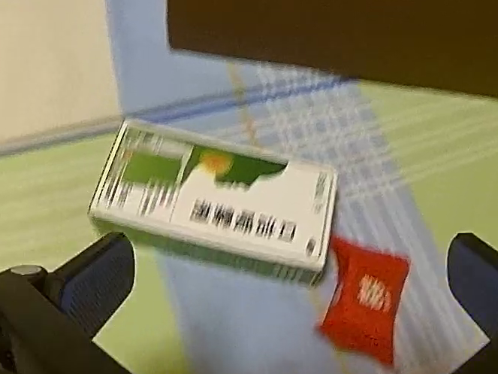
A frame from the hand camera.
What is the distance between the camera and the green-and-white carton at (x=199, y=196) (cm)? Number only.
26.4
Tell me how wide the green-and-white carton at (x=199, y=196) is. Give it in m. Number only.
0.058
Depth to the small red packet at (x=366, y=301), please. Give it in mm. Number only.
251
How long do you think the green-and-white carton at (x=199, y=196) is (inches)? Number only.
4.5
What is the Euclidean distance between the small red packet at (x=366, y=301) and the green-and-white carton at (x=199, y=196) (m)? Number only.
0.094
